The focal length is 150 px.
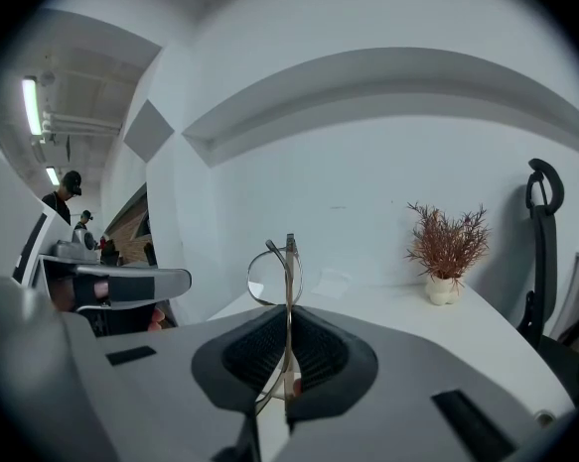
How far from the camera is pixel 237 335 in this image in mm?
65

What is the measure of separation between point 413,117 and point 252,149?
0.597 metres

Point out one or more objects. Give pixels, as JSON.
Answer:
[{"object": "glasses", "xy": [289, 263]}]

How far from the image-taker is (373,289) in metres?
0.432

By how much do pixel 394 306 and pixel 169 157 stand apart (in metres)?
1.001

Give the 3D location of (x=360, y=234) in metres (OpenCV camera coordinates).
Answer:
(0.226, 0.011, 0.453)

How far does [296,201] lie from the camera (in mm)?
522

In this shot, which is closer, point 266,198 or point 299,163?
point 299,163

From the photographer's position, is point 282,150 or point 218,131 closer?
point 282,150

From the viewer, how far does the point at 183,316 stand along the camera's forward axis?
2.149 ft

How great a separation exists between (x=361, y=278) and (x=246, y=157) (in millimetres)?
641

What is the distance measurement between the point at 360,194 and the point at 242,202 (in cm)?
45.7

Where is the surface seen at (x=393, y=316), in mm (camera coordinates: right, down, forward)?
(258, 215, 297)

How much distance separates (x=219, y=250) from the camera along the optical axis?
2.348 feet

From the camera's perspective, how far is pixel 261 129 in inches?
21.05

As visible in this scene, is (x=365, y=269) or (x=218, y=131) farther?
(x=218, y=131)

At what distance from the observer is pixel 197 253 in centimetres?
60.5

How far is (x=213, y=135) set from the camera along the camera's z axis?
1.990ft
